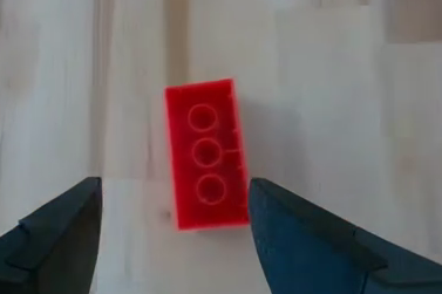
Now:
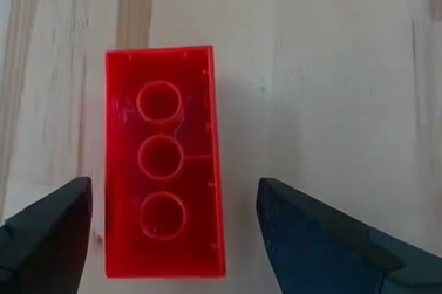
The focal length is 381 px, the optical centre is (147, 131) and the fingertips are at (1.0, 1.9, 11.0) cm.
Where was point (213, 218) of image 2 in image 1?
[244, 188]
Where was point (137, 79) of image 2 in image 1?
[186, 104]
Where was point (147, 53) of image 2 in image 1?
[191, 87]
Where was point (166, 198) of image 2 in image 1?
[213, 178]
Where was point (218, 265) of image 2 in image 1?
[248, 217]
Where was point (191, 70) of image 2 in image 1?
[221, 95]
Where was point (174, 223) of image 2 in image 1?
[218, 193]
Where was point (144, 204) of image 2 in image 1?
[199, 183]
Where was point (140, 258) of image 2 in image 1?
[198, 216]
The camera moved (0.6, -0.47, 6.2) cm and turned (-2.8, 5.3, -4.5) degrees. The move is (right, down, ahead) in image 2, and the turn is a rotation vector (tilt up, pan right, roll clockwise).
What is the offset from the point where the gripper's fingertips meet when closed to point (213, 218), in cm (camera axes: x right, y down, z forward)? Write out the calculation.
Match in image 1: (244, 188)
Lens distortion: small
Without the rotation = (244, 188) rotated by (2.8, -5.3, 4.5) degrees = (203, 174)
Parallax in y = 174 - 218 = -44 px
Pixels from centre = 174 - 131 = 43 px
Depth = (focal length * move down - pixels from centre * move ahead) / parallax = (381 * (-0.47) - 43 * 6.2) / (-44) = (-179.07 - 266.6) / (-44) = -445.67 / (-44) = 10.1 cm
Right of the camera = (x - centre x) * depth / focal length = (213 - 147) * 10.1 / 381 = 1.7 cm
Down from the camera = (y - centre y) * depth / focal length = (218 - 131) * 10.1 / 381 = 2.3 cm
From the fingertips = (right, down, depth) - fingertips = (1.7, 2.3, 10.1) - (1.0, 1.9, 11.0) = (0.7, 0.4, -0.9) cm
Is that point where the fingertips would close? yes
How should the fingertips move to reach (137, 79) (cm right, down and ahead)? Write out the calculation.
Match in image 1: (186, 104)
Lens distortion: small
Without the rotation = (186, 104) rotated by (2.8, -5.3, 4.5) degrees = (153, 87)
Parallax in x = 153 - 137 = 16 px
Pixels from centre = 153 - 147 = 6 px
Depth = (focal length * move right - pixels from centre * move ahead) / parallax = (381 * 0.6 - 6 * 6.2) / 16 = (228.6 - 37.2) / 16 = 191.4 / 16 = 12.0 cm
Right of the camera = (x - centre x) * depth / focal length = (137 - 147) * 12.0 / 381 = -0.3 cm
Down from the camera = (y - centre y) * depth / focal length = (79 - 131) * 12.0 / 381 = -1.6 cm
From the fingertips = (right, down, depth) - fingertips = (-0.3, -1.6, 12.0) - (1.0, 1.9, 11.0) = (-1.3, -3.5, 1.0) cm
Is that point where the fingertips would close? no
